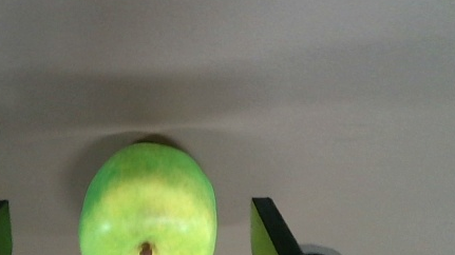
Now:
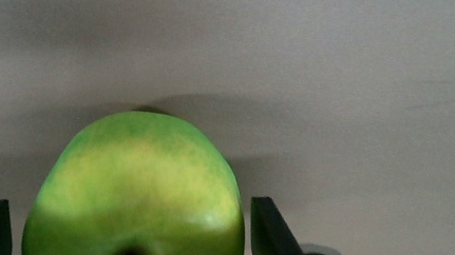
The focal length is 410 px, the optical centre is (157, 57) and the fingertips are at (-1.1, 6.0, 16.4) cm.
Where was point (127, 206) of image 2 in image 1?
[146, 220]
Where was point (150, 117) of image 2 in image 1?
[159, 154]
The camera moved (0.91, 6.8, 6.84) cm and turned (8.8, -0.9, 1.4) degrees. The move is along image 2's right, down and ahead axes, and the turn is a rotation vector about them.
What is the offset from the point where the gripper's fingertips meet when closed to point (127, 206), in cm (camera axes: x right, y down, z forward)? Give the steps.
Match in image 1: (146, 220)
Lens distortion: small
Corrected for the turn = (146, 220) rotated by (-8.8, 0.9, -1.4) degrees = (157, 298)
Parallax in y = 298 - 206 = 92 px
Pixels from centre = 298 - 57 = 241 px
Depth = (focal length × move down - pixels from centre × move ahead) / parallax = (410 × 6.8 - 241 × 6.84) / 92 = (2788 - 1648.44) / 92 = 1139.56 / 92 = 12.4 cm
Right of the camera = (x - centre x) × depth / focal length = (127 - 157) × 12.4 / 410 = -0.9 cm
Down from the camera = (y - centre y) × depth / focal length = (206 - 57) × 12.4 / 410 = 4.5 cm
From the fingertips = (right, down, depth) - fingertips = (-0.9, 4.5, 12.4) - (-1.1, 6.0, 16.4) = (0.2, -1.5, -4.0) cm
Between the fingers? no
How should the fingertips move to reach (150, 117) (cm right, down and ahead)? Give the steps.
Match in image 1: (159, 154)
Lens distortion: small
Corrected for the turn = (159, 154) rotated by (-8.8, 0.9, -1.4) degrees = (169, 223)
Parallax in y = 223 - 117 = 106 px
Pixels from centre = 223 - 57 = 166 px
Depth = (focal length × move down - pixels from centre × move ahead) / parallax = (410 × 6.8 - 166 × 6.84) / 106 = (2788 - 1135.44) / 106 = 1652.56 / 106 = 15.6 cm
Right of the camera = (x - centre x) × depth / focal length = (150 - 157) × 15.6 / 410 = -0.3 cm
Down from the camera = (y - centre y) × depth / focal length = (117 - 57) × 15.6 / 410 = 2.3 cm
From the fingertips = (right, down, depth) - fingertips = (-0.3, 2.3, 15.6) - (-1.1, 6.0, 16.4) = (0.8, -3.7, -0.8) cm
Between the fingers? no
